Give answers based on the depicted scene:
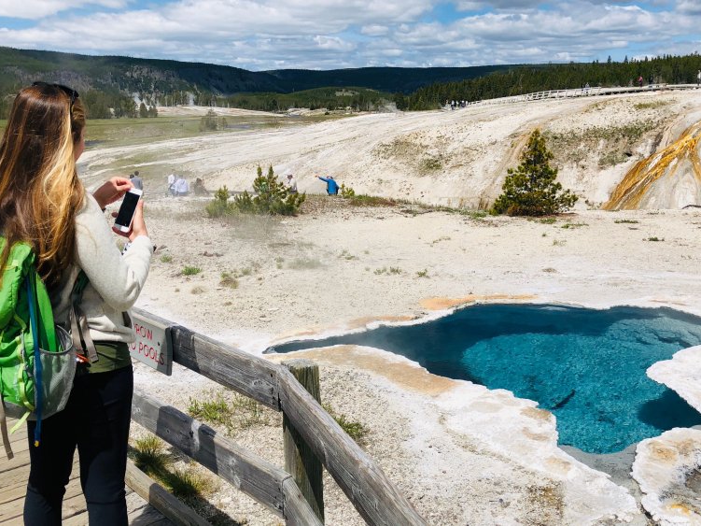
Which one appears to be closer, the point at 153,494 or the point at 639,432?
the point at 153,494

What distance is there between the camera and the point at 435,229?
18.8 meters

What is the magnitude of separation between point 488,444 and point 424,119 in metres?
44.4

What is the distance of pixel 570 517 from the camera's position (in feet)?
17.1

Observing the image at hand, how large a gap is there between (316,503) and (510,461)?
3.38 meters

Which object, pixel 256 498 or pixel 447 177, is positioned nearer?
pixel 256 498

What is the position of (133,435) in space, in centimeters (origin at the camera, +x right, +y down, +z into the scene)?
(-205, 163, 618)

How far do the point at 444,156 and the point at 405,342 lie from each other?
1117 inches

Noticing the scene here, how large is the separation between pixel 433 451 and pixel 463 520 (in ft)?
3.91

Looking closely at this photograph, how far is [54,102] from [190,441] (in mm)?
2145

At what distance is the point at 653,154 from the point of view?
98.2ft

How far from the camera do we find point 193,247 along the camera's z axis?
15.9 m

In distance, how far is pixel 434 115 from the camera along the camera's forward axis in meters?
51.4

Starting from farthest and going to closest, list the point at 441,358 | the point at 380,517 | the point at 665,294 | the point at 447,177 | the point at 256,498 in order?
1. the point at 447,177
2. the point at 665,294
3. the point at 441,358
4. the point at 256,498
5. the point at 380,517

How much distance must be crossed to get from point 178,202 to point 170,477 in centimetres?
1760

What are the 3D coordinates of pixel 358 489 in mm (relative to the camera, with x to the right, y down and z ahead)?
(35, 909, 2570)

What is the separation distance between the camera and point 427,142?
39.8 meters

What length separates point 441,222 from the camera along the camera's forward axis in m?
19.6

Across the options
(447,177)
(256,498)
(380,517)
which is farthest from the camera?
(447,177)

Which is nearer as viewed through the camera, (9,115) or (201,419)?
(9,115)

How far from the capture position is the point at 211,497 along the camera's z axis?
16.6 ft

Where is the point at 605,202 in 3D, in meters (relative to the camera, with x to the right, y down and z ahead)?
(12.07, -2.88, 29.49)

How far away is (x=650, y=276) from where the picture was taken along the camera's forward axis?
13036mm
